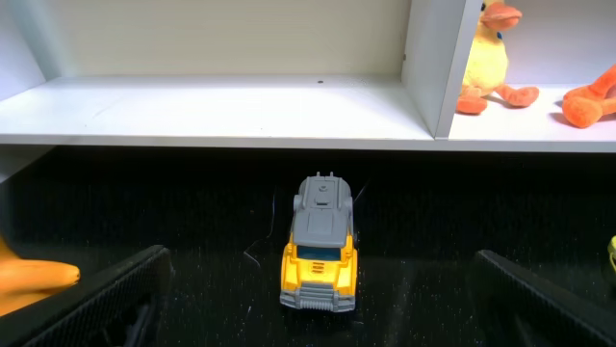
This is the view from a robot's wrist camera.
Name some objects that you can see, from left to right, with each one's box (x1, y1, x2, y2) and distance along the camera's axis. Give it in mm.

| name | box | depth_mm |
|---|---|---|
| orange toy | [0, 237, 80, 316] | 195 |
| white shelf | [0, 75, 433, 149] | 347 |
| yellow toy truck | [280, 173, 358, 312] | 230 |
| white shelf | [449, 85, 616, 152] | 297 |
| yellow duck plush toy | [456, 0, 539, 115] | 320 |
| orange toy | [562, 65, 616, 128] | 285 |

